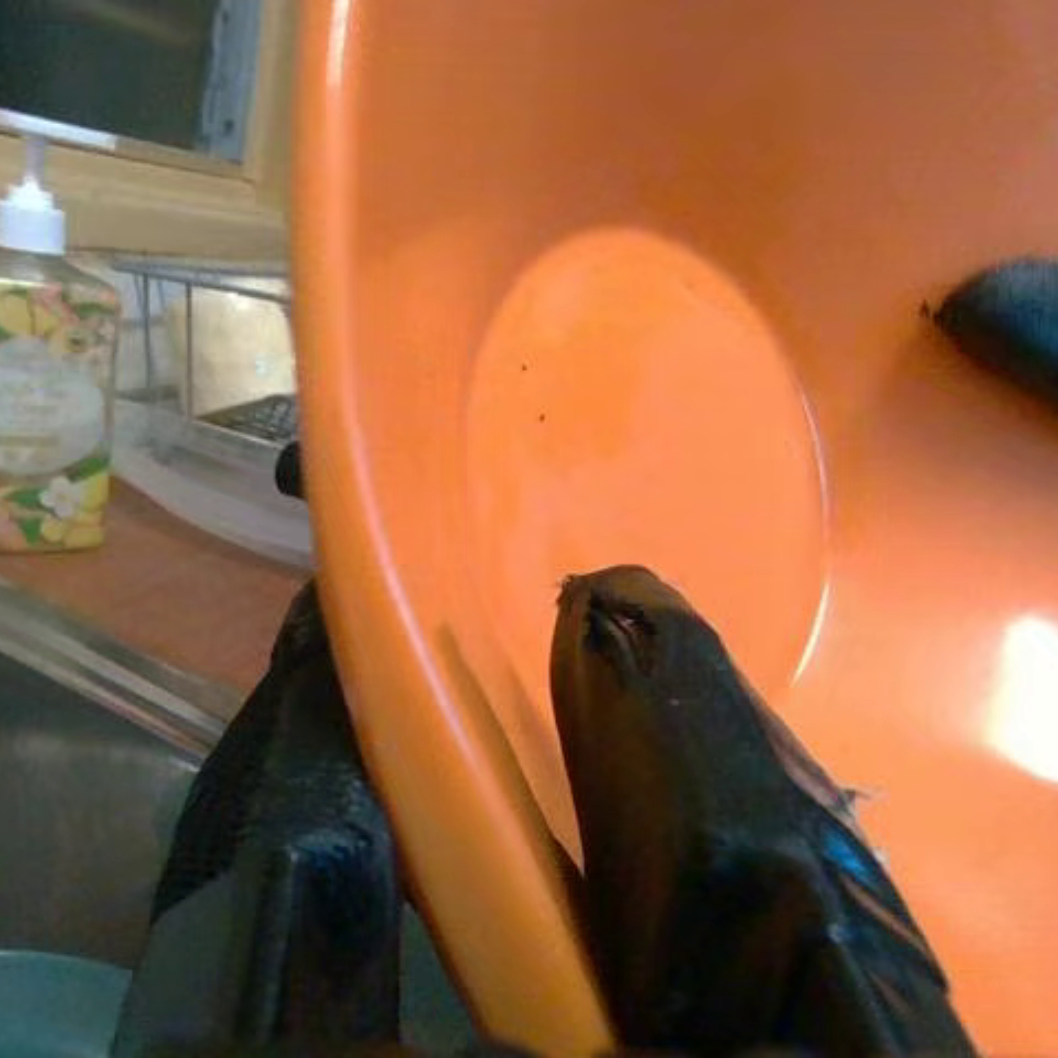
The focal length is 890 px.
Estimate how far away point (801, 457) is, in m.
0.15
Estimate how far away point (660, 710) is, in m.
0.07
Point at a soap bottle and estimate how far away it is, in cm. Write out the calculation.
Pixel: (20, 386)
Edges: (19, 548), (26, 167)
Apparent span = √((26 - 19)² + (548 - 167)²) = 381 px
Physical span ≈ 16.2 cm
Depth = focal length × physical span / apparent span = 890 × 16.2 / 381 = 37.8 cm
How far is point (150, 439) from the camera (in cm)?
50.4
